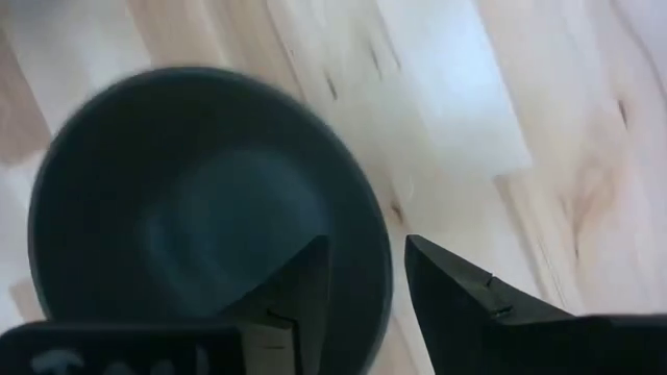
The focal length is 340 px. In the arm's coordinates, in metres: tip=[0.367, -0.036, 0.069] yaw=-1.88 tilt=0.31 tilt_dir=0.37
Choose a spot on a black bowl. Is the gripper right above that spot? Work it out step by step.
Black bowl: at (198, 176)
Spot straight below the gripper: (382, 205)
Offset right in the image ≈ -0.104 m
Offset up in the image ≈ 0.015 m
Image right, in the arm's axes = (cos(yaw), sin(yaw)) = (cos(-1.88), sin(-1.88)) = (-0.304, -0.953)
Image up, in the arm's axes = (-sin(yaw), cos(yaw)) = (0.953, -0.304)
Move = offset right × image right + offset up × image up = -0.104 × (-0.304, -0.953) + 0.015 × (0.953, -0.304) = (0.046, 0.095) m
Goal = tip + move = (0.367, -0.036) + (0.046, 0.095) = (0.413, 0.059) m
Length of the move = √(0.046² + 0.095²) = 0.106 m
Lined up (within 0.02 m)? 0.106 ≥ 0.02, so no
